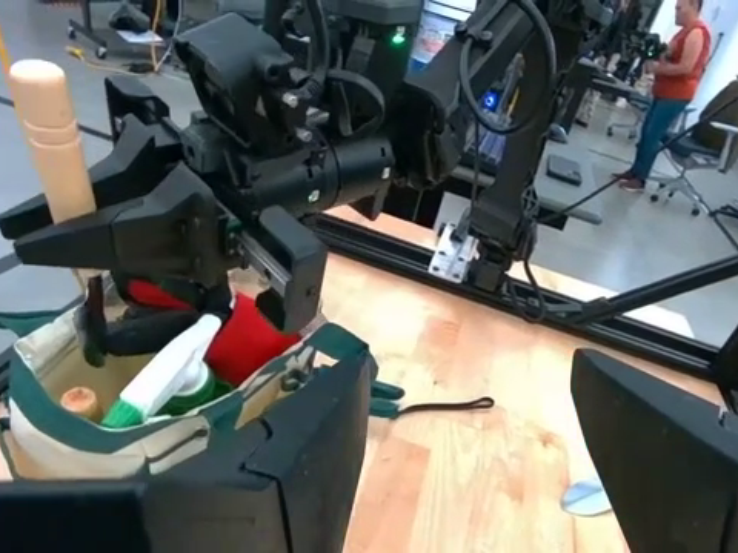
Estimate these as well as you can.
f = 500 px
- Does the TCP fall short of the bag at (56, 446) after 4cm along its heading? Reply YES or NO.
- YES
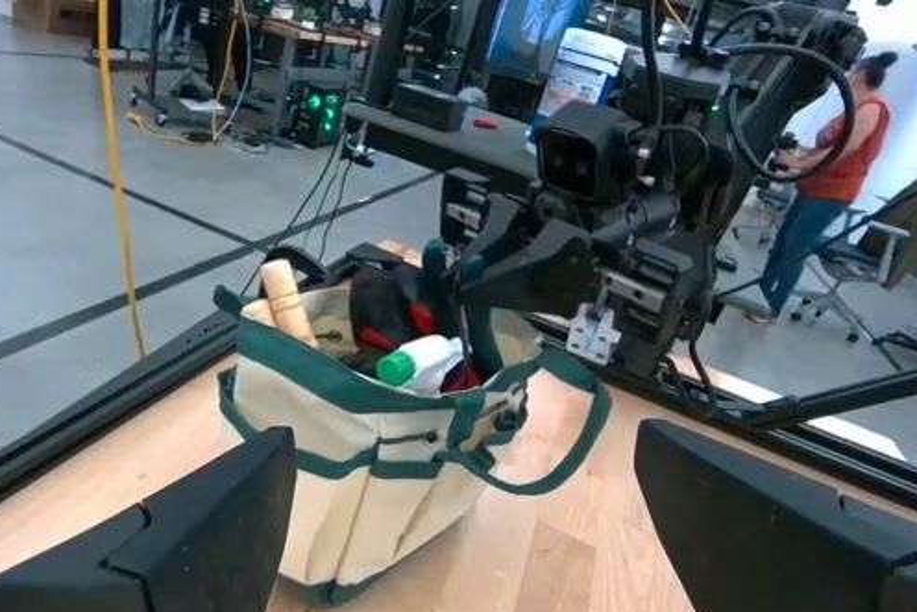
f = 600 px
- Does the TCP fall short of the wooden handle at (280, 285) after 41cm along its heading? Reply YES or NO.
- NO
